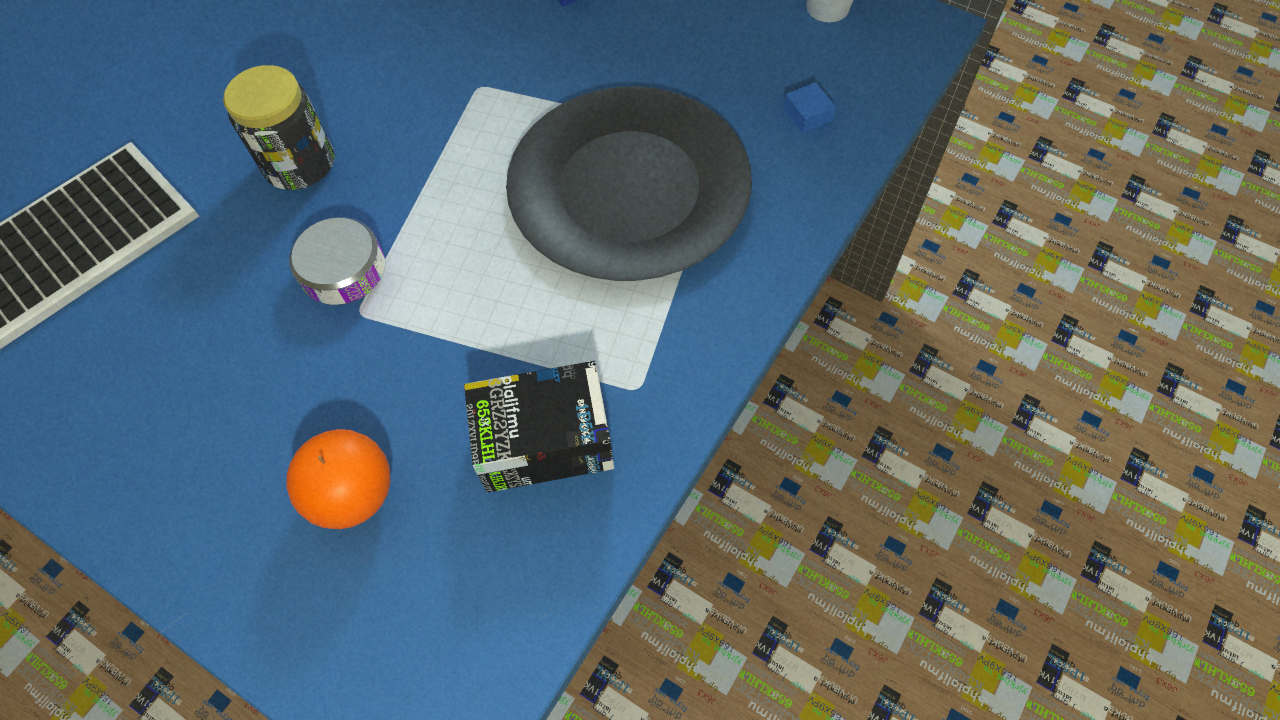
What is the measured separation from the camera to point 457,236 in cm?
90.2

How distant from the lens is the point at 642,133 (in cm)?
95.4

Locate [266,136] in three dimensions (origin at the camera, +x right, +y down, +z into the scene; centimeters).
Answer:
(-35.9, -21.5, 85.7)

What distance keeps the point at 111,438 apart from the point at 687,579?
815 mm

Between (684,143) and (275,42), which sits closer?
(684,143)

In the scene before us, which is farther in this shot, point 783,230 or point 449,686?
point 783,230

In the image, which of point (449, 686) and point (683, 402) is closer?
point (449, 686)

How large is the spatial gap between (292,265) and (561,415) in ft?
1.050

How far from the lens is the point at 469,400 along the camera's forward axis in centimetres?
74.3

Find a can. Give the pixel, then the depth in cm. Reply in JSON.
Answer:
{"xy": [337, 260], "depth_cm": 84.9}

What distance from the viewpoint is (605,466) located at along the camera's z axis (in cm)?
77.1

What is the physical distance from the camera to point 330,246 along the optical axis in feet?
2.812

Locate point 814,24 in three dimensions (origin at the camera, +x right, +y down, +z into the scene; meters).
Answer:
(0.202, -0.388, 1.030)

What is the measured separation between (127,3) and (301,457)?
712 mm

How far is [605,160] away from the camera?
938 millimetres

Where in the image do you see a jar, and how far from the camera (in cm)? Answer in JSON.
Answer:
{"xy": [279, 127], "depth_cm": 85.6}

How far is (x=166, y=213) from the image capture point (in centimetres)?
90.4

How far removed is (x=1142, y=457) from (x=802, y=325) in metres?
0.576

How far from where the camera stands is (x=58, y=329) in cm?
86.3
